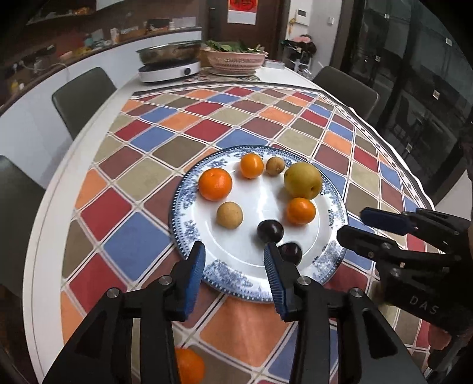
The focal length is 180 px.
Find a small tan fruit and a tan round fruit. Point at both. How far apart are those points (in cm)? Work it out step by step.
Small tan fruit: pixel (275, 165), depth ~ 23.7 cm
Tan round fruit: pixel (230, 214), depth ~ 18.5 cm
Offset across the image ~ 8.6 cm
Depth offset = 23.7 - 18.5 = 5.2 cm
Total distance = sqrt(offset across the image**2 + depth offset**2) = sqrt(8.6**2 + 5.2**2) = 10.0 cm
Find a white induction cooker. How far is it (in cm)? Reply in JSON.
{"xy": [170, 70], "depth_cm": 47.1}
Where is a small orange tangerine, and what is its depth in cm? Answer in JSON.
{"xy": [301, 210], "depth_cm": 18.7}
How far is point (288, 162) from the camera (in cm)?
26.0
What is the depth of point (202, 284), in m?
0.163
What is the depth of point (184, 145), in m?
0.288
